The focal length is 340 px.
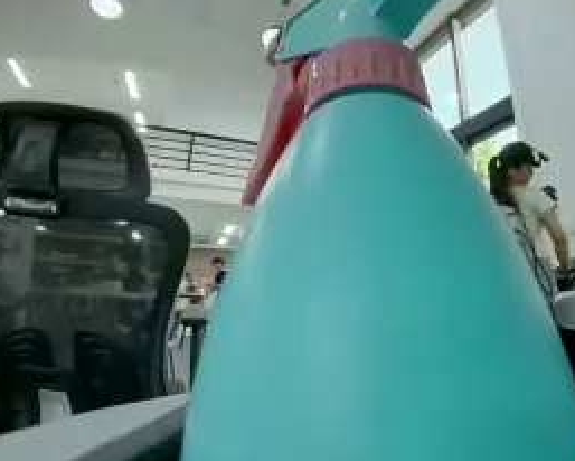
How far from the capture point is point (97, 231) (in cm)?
58.2

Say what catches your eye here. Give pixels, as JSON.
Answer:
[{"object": "upright teal spray bottle", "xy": [385, 441]}]

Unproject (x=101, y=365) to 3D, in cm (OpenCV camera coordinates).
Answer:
(-39.4, 27.3, 67.2)

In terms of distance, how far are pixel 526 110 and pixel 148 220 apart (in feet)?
10.055

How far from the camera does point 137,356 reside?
0.675m

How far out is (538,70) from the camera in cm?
222.2

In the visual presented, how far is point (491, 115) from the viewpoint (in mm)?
3078

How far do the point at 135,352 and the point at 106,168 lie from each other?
356mm

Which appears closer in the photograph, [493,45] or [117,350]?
[117,350]

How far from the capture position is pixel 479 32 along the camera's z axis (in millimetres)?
3374

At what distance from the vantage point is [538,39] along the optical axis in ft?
7.185

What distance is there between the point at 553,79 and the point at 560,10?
66.0cm

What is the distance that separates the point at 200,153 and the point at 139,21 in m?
2.574

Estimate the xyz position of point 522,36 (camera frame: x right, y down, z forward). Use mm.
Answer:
(2072, -1857, 2363)

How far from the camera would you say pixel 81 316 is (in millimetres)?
627

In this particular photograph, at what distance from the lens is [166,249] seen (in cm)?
62.0
